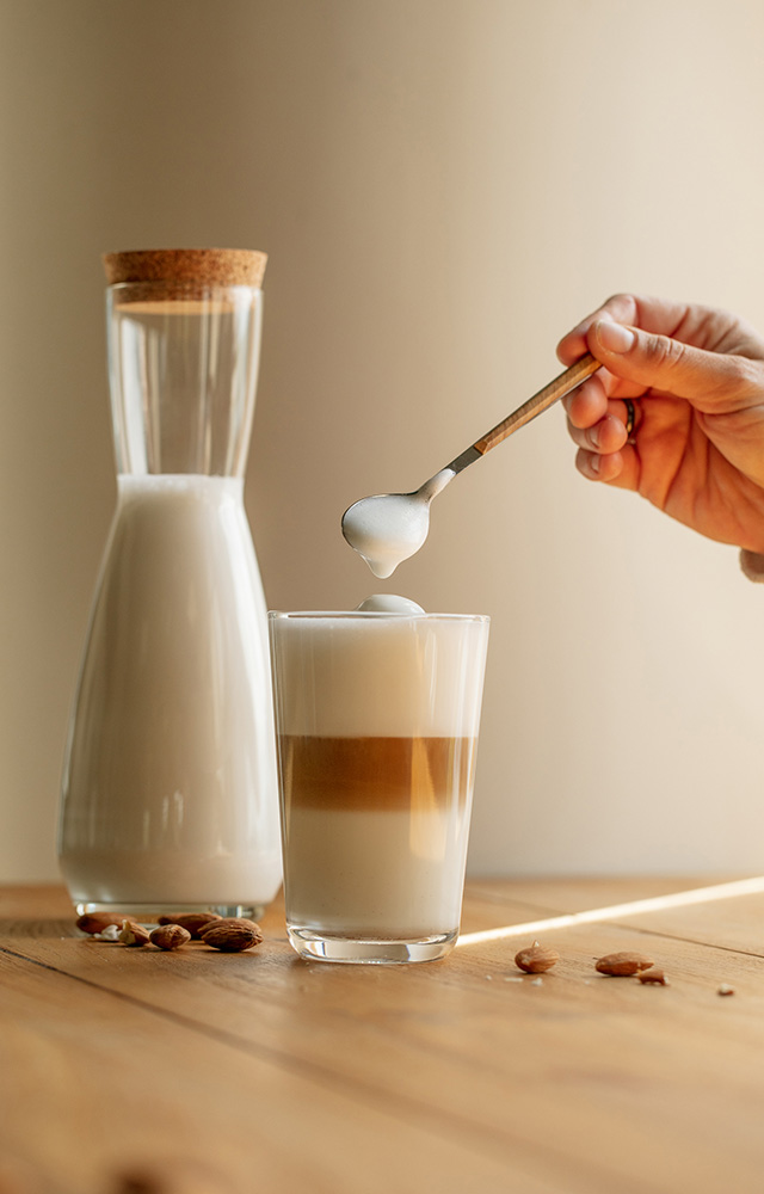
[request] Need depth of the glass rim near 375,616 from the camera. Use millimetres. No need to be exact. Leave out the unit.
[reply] 740
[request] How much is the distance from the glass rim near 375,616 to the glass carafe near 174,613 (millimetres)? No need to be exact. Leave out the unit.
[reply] 140
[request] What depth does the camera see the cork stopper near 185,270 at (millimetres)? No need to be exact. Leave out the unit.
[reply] 853
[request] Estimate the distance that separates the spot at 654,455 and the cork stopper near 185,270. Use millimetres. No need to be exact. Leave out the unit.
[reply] 285
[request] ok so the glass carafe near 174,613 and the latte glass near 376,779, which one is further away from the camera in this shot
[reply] glass carafe
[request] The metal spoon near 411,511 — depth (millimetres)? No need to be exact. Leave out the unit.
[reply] 813
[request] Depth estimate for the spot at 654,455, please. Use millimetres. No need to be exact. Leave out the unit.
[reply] 1023
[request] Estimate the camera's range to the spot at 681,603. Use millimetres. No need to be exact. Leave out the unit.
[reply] 1123
